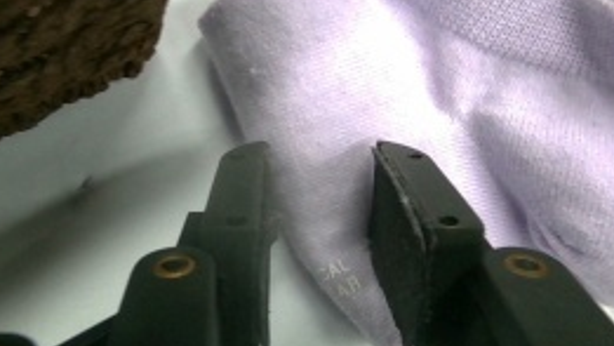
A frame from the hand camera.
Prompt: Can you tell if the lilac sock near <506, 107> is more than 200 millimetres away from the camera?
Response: Nope

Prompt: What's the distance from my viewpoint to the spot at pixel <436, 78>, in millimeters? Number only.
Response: 106

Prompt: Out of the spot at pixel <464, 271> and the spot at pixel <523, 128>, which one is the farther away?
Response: spot at pixel <523, 128>

